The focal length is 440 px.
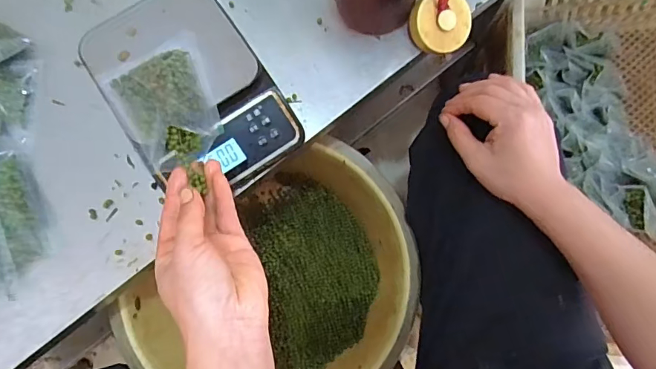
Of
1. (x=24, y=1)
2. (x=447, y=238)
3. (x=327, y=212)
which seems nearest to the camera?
(x=447, y=238)

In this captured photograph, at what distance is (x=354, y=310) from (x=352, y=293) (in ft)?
0.080

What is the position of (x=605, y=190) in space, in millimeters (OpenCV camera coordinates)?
(397, 9, 627)

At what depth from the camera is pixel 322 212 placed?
2.194 feet

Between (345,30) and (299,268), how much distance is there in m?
0.326

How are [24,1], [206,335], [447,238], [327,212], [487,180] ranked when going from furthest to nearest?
[327,212], [24,1], [447,238], [487,180], [206,335]

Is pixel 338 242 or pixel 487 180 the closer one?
pixel 487 180

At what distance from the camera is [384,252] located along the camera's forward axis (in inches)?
23.87

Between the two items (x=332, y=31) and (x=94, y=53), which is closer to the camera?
(x=94, y=53)

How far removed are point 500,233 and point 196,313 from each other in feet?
0.956

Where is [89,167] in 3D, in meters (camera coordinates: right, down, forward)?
(-0.258, -0.019, 0.481)

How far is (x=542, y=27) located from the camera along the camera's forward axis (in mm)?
673

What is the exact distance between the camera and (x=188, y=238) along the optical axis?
338mm

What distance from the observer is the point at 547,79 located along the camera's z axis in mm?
675

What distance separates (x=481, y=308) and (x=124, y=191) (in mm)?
391

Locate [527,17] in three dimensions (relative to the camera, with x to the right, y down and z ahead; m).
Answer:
(0.304, -0.255, 0.667)

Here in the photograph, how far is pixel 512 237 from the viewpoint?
426 mm

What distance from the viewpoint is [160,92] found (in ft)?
1.303

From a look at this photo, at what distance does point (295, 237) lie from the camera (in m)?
0.631

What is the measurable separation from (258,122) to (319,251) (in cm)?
25.0

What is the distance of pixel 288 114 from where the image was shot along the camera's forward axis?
0.458 meters

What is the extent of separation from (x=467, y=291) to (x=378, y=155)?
1.605ft

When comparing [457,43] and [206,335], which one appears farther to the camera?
[457,43]
